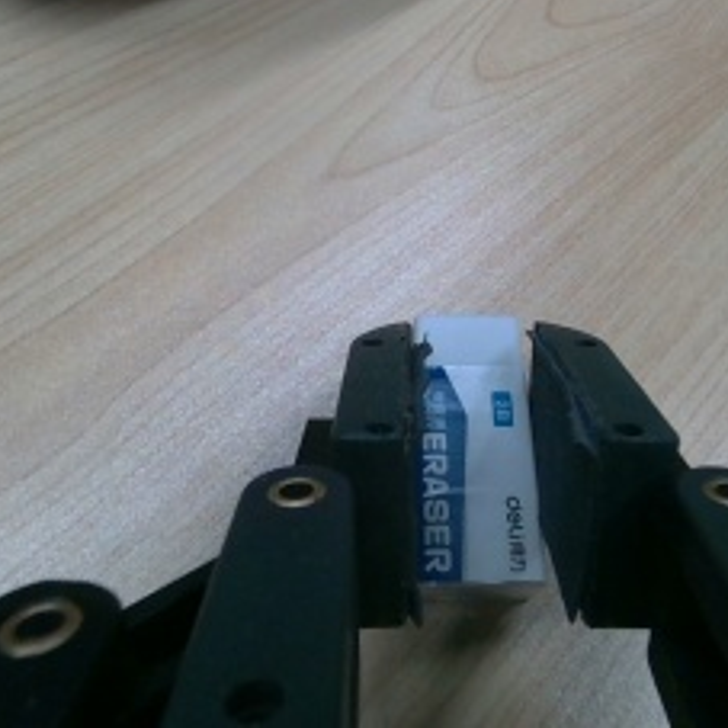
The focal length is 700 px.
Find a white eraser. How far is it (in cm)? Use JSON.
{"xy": [482, 553], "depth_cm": 8.3}
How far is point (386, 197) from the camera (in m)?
0.140
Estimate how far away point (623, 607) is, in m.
0.076
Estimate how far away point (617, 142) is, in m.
0.152
